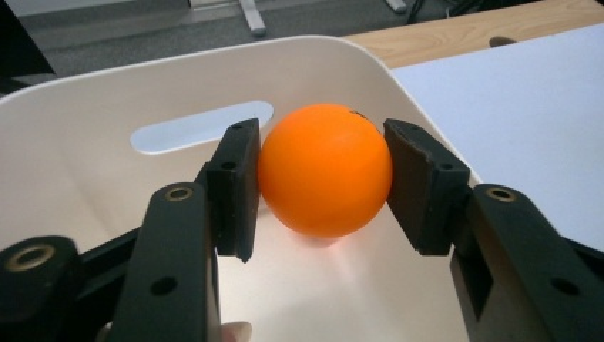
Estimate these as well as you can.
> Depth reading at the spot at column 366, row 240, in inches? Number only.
8.9
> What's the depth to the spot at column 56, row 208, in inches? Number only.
6.5
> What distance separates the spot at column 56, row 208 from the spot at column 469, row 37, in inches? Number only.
21.1
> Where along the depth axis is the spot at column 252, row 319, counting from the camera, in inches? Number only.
8.6
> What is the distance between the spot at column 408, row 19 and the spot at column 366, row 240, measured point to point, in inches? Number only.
69.8
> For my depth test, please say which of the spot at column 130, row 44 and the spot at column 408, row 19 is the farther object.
spot at column 408, row 19
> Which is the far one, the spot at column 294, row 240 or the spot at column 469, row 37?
spot at column 469, row 37
